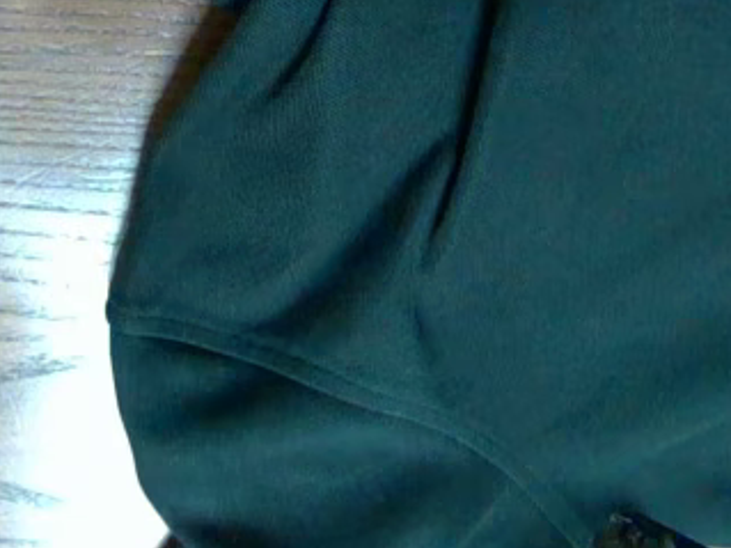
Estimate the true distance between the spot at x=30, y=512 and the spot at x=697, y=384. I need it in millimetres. 227 millimetres.
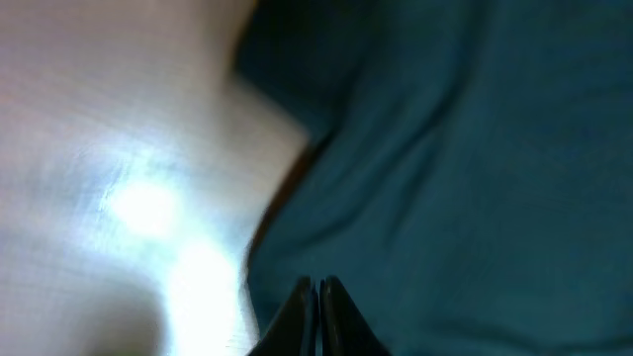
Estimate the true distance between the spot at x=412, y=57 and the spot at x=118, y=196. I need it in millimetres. 206 millimetres.
